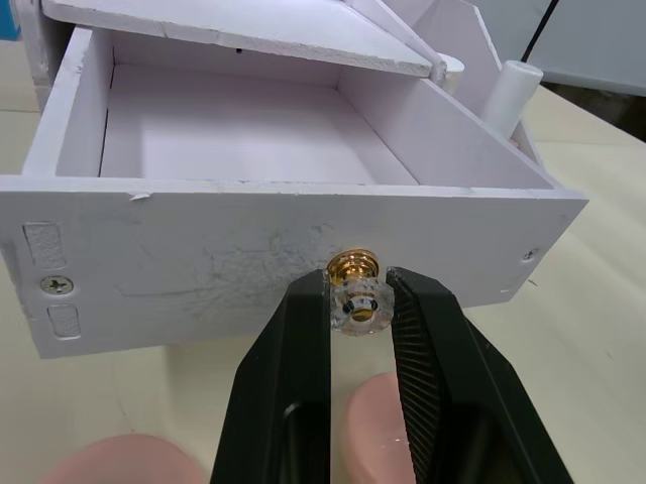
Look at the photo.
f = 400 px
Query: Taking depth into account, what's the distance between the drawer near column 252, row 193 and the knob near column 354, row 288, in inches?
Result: Approx. 1.3 in.
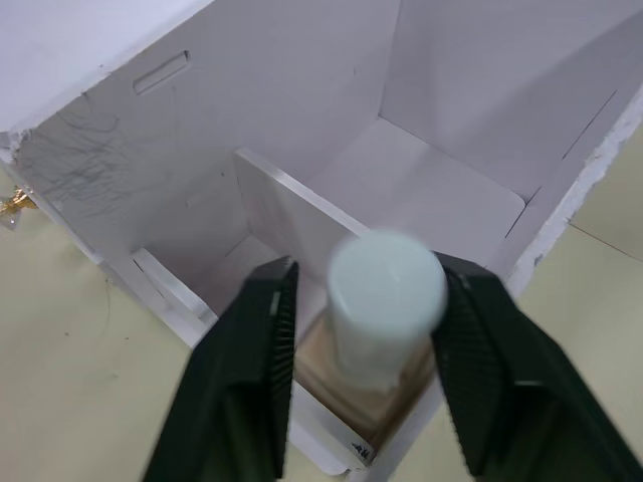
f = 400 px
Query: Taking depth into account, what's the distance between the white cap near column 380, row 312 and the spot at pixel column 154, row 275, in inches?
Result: Approx. 3.9 in.
